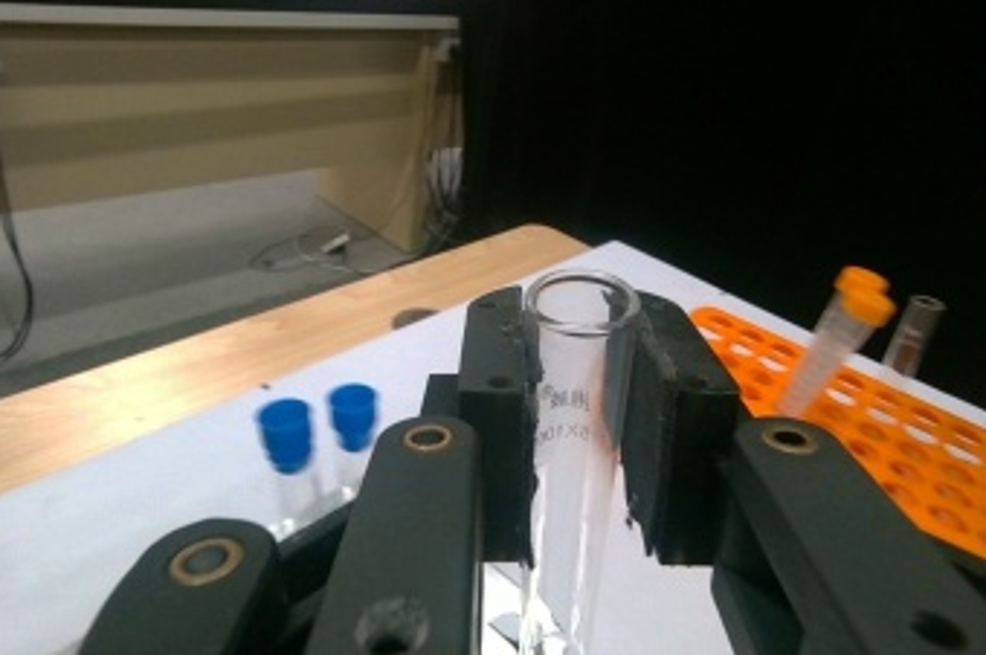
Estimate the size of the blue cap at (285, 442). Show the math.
Actual span ≈ 2.2 cm
Opposite edges: (282, 401), (288, 470)
Span in pixels = √((288 - 282)² + (470 - 401)²) = 69 px
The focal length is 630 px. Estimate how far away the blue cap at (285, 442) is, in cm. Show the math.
Distance = focal length × actual span / span in pixels = 630 × 2.2 / 69 = 20.1 cm
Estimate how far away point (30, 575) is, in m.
0.268
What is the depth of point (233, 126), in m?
1.465
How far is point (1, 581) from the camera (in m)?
0.264
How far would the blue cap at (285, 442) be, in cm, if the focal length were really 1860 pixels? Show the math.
Distance = focal length × actual span / span in pixels = 1860 × 2.2 / 69 = 59.3 cm
